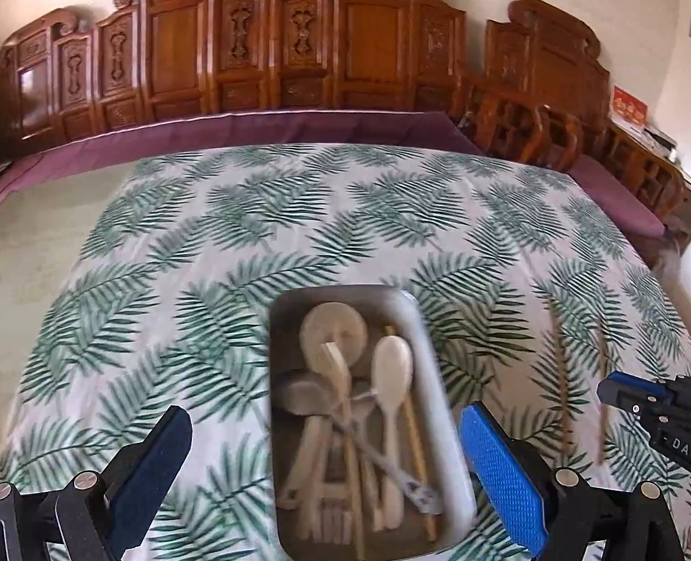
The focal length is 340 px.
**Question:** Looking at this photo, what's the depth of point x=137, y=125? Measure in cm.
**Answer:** 105.3 cm

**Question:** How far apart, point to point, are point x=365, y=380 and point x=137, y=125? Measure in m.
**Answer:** 1.321 m

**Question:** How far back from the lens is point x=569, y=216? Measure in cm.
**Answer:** 54.4 cm

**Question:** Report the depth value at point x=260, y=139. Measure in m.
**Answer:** 0.885 m

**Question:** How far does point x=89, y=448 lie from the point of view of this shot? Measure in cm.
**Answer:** 20.5 cm

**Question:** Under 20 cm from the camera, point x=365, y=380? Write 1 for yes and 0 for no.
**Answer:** 0

